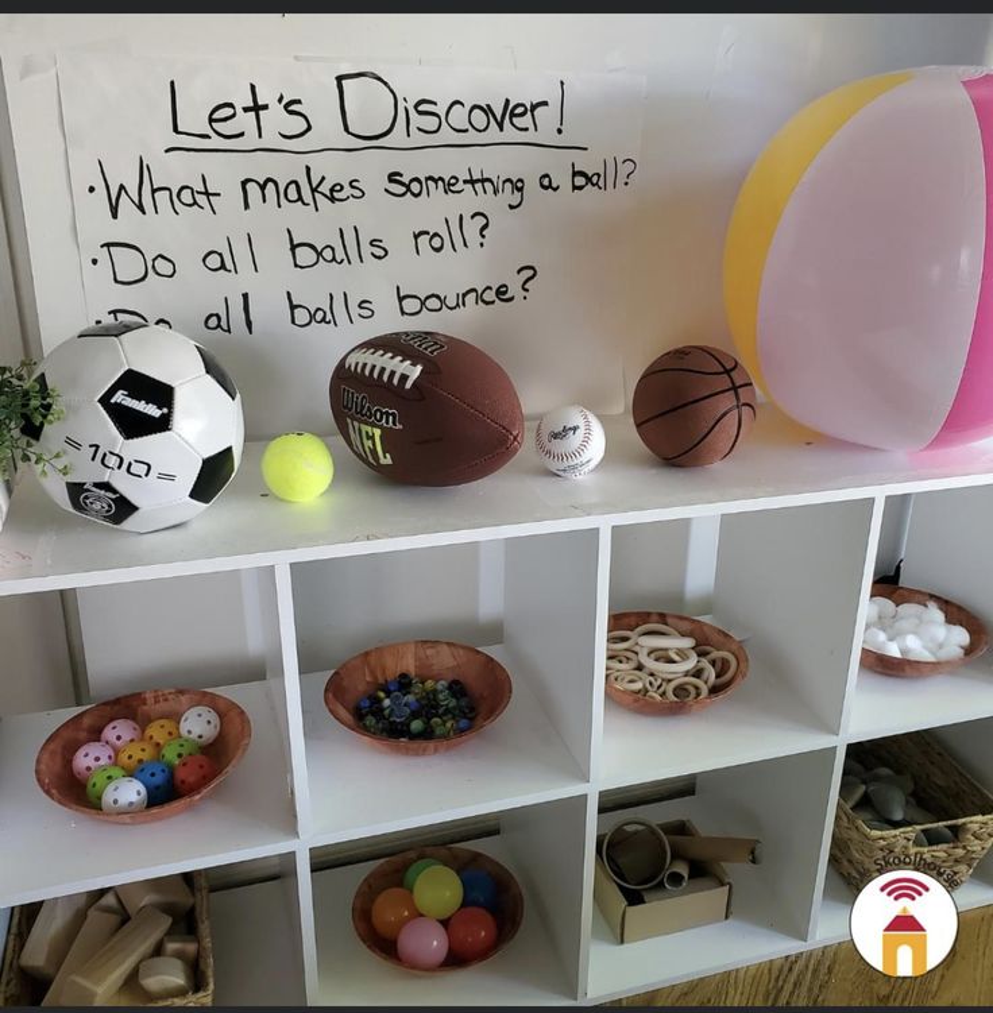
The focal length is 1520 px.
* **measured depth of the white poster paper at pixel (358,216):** 63.3 inches
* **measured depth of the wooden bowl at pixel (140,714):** 66.2 inches
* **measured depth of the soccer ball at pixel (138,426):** 54.0 inches
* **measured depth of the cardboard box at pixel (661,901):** 69.6 inches
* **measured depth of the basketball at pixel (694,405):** 59.9 inches
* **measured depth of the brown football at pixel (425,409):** 57.1 inches
